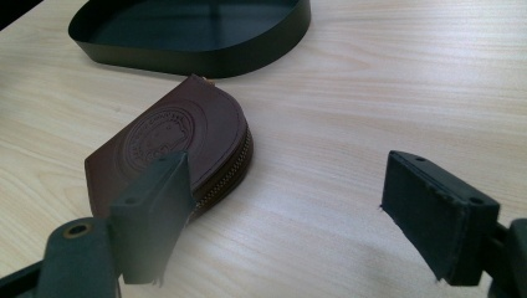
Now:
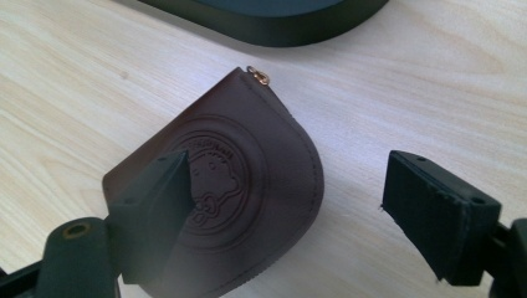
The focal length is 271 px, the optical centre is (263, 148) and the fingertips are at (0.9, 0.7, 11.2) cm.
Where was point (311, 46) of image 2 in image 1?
[248, 74]
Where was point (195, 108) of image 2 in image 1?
[161, 101]
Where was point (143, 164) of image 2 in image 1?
[118, 142]
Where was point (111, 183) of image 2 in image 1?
[91, 163]
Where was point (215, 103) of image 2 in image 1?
[175, 94]
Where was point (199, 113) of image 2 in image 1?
[163, 101]
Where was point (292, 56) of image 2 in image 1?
[236, 81]
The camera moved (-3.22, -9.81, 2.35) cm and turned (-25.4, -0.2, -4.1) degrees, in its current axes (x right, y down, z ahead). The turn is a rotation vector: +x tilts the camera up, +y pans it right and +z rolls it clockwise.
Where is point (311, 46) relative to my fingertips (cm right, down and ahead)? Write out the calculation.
Match in image 1: (248, 74)
Lens distortion: small
Corrected for the turn = (248, 74) rotated by (25.4, 0.2, 4.1) degrees = (257, -86)
Shift in y = -86 - 46 = -132 px
Pixels from centre = -86 - 148 = -234 px
Depth = (focal length × move down - pixels from centre × move ahead) / shift = (271 × (-9.81) - (-234) × 2.35) / (-132) = (-2658.51 - (-549.9)) / (-132) = -2108.61 / (-132) = 16.0 cm
Right of the camera = (x - centre x) × depth / focal length = (311 - 263) × 16.0 / 271 = 2.8 cm
Down from the camera = (y - centre y) × depth / focal length = (46 - 148) × 16.0 / 271 = -6.0 cm
From the fingertips = (right, down, depth) - fingertips = (2.8, -6.0, 16.0) - (0.9, 0.7, 11.2) = (1.9, -6.7, 4.8) cm
Is that point where the fingertips would close? no
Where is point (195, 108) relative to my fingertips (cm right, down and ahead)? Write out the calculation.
Match in image 1: (161, 101)
Lens distortion: small
Corrected for the turn = (161, 101) rotated by (25.4, 0.2, 4.1) degrees = (150, -53)
Shift in y = -53 - 108 = -161 px
Pixels from centre = -53 - 148 = -201 px
Depth = (focal length × move down - pixels from centre × move ahead) / shift = (271 × (-9.81) - (-201) × 2.35) / (-161) = (-2658.51 - (-472.35)) / (-161) = -2186.16 / (-161) = 13.6 cm
Right of the camera = (x - centre x) × depth / focal length = (195 - 263) × 13.6 / 271 = -3.4 cm
Down from the camera = (y - centre y) × depth / focal length = (108 - 148) × 13.6 / 271 = -2.0 cm
From the fingertips = (right, down, depth) - fingertips = (-3.4, -2.0, 13.6) - (0.9, 0.7, 11.2) = (-4.3, -2.7, 2.4) cm
Is that point where the fingertips would close? no
